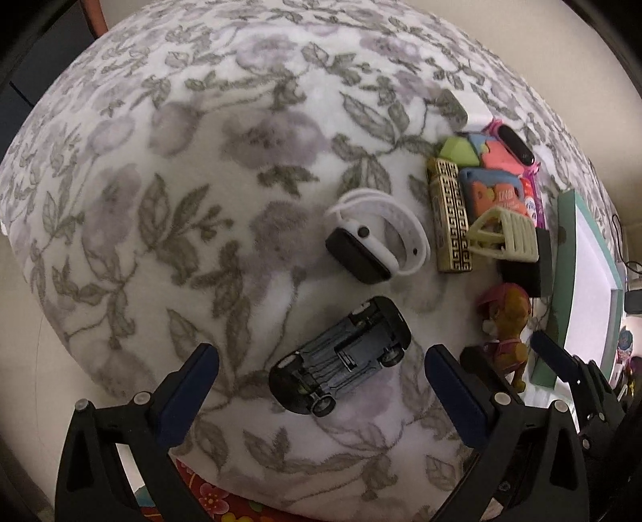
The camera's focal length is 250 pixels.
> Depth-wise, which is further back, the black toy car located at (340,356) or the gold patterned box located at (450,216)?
The gold patterned box
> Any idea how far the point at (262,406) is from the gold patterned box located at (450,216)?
0.174 meters
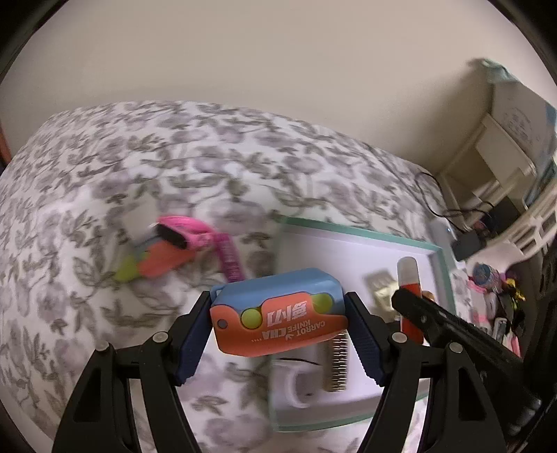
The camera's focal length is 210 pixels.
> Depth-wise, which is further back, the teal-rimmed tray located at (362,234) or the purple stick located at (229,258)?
The teal-rimmed tray
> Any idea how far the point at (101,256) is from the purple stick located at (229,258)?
0.169 meters
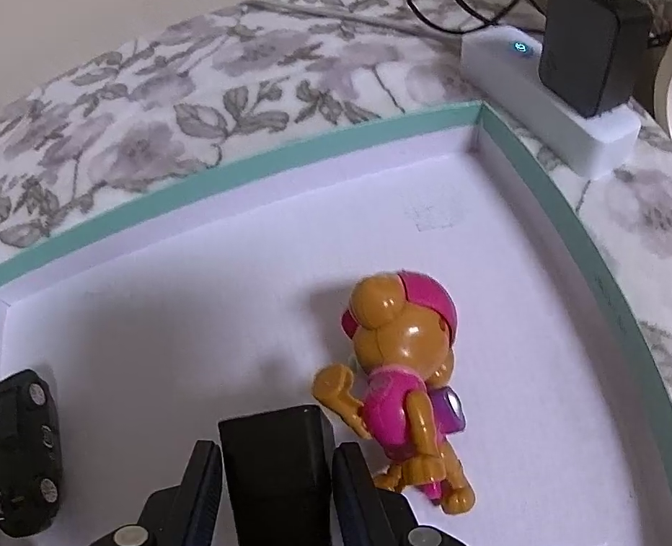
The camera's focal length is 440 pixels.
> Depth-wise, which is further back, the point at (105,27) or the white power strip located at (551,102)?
The point at (105,27)
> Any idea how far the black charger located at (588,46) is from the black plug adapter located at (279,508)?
0.229 meters
